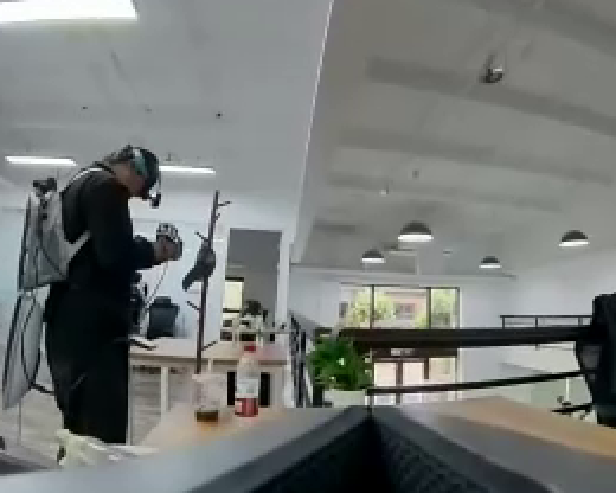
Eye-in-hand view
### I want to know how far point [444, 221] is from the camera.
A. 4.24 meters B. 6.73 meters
B.

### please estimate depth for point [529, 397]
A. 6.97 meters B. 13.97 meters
A.

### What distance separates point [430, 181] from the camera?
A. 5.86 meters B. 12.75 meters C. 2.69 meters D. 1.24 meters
A.

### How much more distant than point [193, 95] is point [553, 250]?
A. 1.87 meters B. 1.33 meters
A.

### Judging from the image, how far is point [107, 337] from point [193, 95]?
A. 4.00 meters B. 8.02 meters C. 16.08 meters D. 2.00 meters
A.

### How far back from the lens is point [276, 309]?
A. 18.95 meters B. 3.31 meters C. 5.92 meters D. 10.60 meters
C.

